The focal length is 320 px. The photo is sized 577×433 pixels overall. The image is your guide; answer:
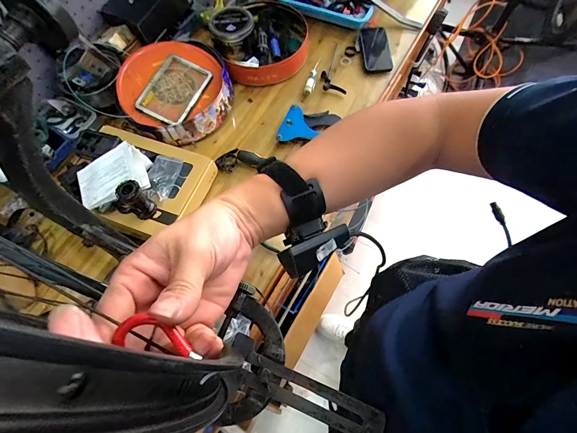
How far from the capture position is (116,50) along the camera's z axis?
0.85 m

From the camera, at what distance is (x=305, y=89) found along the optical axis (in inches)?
34.18

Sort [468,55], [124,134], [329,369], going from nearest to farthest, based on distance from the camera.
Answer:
[124,134]
[329,369]
[468,55]

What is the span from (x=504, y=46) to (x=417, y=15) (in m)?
1.14

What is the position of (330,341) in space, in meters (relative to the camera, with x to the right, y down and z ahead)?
(0.180, 0.538, 1.361)

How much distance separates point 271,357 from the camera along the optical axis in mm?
296

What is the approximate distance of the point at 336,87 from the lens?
88.7 centimetres

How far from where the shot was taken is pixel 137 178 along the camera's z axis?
667 millimetres

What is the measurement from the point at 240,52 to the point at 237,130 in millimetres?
244

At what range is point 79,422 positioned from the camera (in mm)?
82

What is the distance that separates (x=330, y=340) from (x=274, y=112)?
3.214ft

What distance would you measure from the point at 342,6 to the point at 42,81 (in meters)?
0.87

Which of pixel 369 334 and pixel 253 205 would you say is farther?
pixel 369 334

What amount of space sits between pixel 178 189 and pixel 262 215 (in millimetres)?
525

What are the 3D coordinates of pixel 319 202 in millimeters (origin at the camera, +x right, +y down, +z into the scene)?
(28, -12, 283)

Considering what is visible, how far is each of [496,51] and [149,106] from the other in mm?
2254

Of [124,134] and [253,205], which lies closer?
[253,205]

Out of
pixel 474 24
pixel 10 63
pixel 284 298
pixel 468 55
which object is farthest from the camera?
pixel 468 55

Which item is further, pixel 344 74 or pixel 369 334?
pixel 344 74

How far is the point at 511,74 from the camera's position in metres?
2.22

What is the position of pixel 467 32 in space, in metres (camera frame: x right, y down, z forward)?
(1.082, -1.111, 1.905)

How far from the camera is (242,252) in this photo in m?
0.26

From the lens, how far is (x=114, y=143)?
765mm
